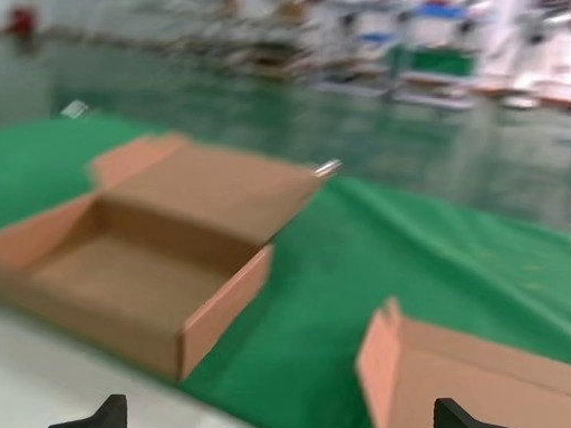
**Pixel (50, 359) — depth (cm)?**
approx. 37.0 cm

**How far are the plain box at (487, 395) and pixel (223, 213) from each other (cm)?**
approx. 33.6 cm

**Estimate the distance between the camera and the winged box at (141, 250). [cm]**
approx. 53.8 cm

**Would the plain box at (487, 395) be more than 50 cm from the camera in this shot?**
nope

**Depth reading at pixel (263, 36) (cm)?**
approx. 541.5 cm

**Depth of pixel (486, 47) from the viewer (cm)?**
approx. 504.1 cm

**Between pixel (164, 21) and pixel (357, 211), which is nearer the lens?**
pixel (357, 211)

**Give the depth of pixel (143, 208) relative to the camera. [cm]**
approx. 53.1 cm

